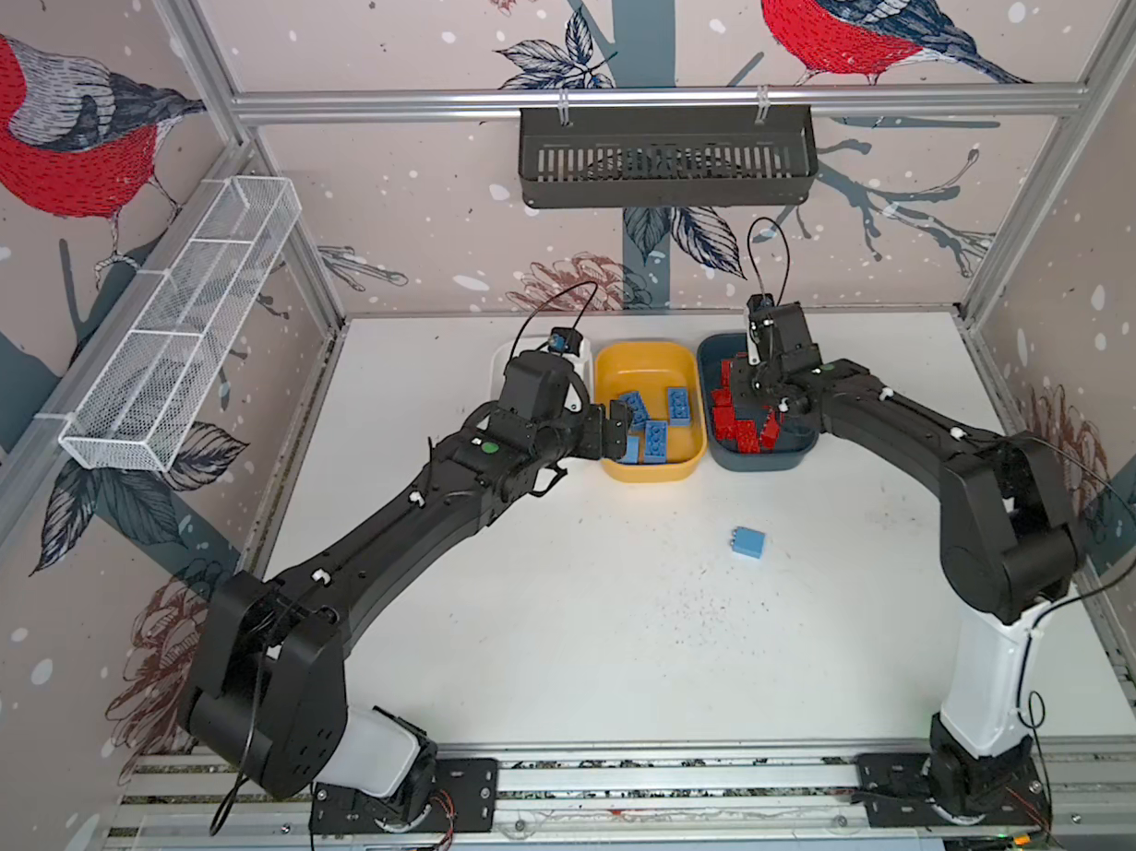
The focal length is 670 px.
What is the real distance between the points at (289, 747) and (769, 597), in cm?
63.3
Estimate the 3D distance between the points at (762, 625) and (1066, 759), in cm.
36.5
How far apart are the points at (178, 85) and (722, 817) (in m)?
1.106
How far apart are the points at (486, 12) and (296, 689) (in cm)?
81.8
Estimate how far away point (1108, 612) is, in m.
0.930
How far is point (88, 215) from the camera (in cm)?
72.5
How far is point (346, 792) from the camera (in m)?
0.746
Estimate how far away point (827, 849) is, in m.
0.715
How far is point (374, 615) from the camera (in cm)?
48.7
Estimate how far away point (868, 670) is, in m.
0.839
